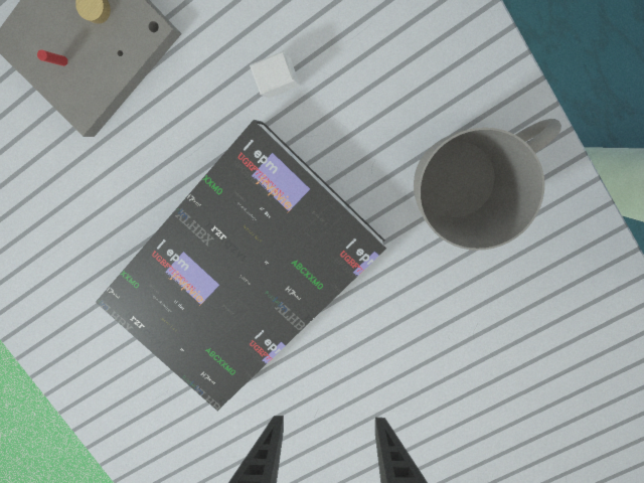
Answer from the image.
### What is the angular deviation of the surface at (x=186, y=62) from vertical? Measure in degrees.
roughly 90°

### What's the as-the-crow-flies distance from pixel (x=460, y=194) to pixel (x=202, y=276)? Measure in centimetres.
roughly 25.0 centimetres

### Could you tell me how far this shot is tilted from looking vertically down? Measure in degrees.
roughly 13°

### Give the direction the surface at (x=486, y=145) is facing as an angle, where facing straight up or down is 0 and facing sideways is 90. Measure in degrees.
roughly 82°

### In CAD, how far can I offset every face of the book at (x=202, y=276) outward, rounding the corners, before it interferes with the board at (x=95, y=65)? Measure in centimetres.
roughly 10.6 centimetres

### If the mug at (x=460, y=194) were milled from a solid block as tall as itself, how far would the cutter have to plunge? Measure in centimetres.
roughly 9.4 centimetres

